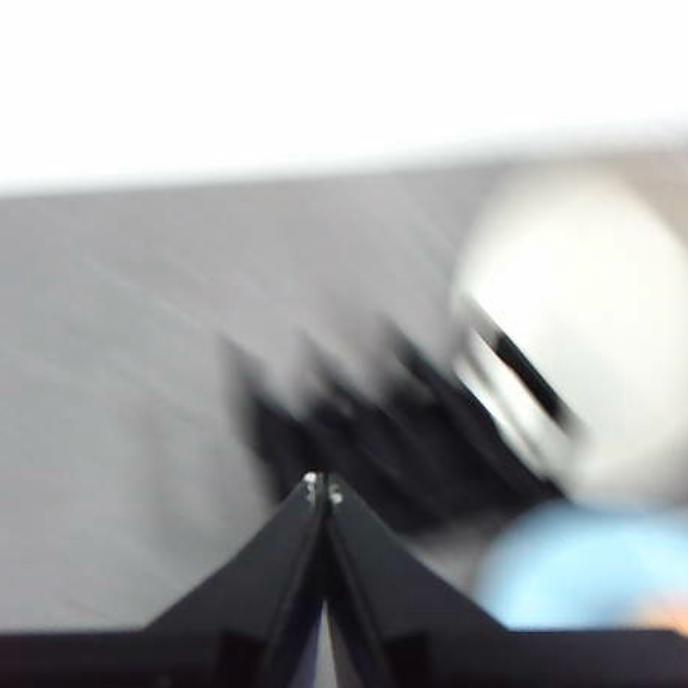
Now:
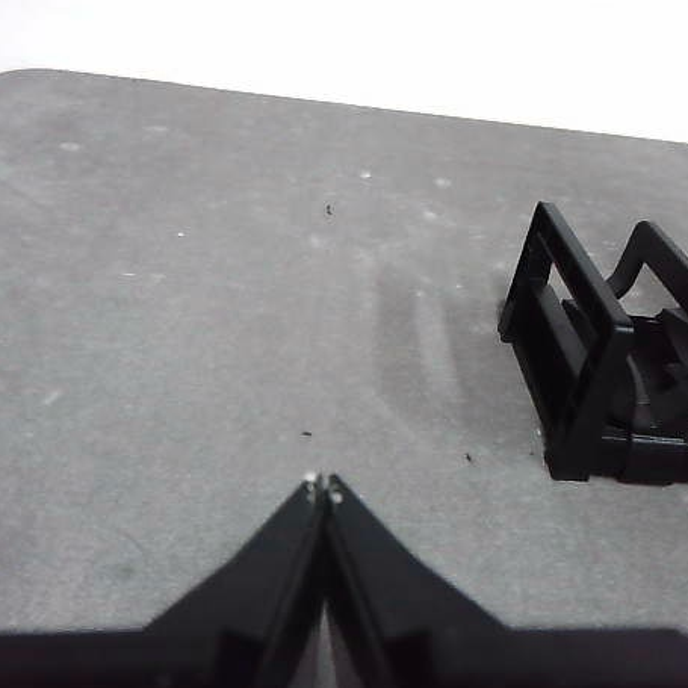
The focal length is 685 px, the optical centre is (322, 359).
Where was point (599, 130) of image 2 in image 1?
[341, 168]
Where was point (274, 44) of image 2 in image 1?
[17, 146]
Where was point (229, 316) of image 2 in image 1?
[9, 499]
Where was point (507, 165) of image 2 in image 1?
[258, 236]
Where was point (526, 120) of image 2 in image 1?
[276, 170]
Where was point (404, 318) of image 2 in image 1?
[169, 452]
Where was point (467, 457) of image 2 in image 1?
hidden
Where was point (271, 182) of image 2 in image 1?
[36, 316]
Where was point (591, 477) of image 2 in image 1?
hidden
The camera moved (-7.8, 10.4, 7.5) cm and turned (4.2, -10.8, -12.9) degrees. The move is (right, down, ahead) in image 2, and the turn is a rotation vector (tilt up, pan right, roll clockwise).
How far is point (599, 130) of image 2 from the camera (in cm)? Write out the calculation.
Match in image 1: (341, 168)
Lens distortion: small
Corrected for the turn = (341, 168) rotated by (-4.2, 10.8, 12.9) degrees = (508, 240)
Disparity in y = 240 − 130 = 110 px
Pixels from centre = 240 − 359 = -119 px
Depth = (focal length × move down − pixels from centre × move ahead) / disparity = (685 × 10.4 − (-119) × 7.5) / 110 = (7124 − (-892.5)) / 110 = 8016.5 / 110 = 72.9 cm
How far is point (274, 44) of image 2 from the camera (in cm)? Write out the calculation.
Match in image 1: (17, 146)
Lens distortion: small
Corrected for the turn = (17, 146) rotated by (-4.2, 10.8, 12.9) degrees = (209, 166)
Disparity in y = 166 − 44 = 122 px
Pixels from centre = 166 − 359 = -193 px
Depth = (focal length × move down − pixels from centre × move ahead) / disparity = (685 × 10.4 − (-193) × 7.5) / 122 = (7124 − (-1447.5)) / 122 = 8571.5 / 122 = 70.3 cm
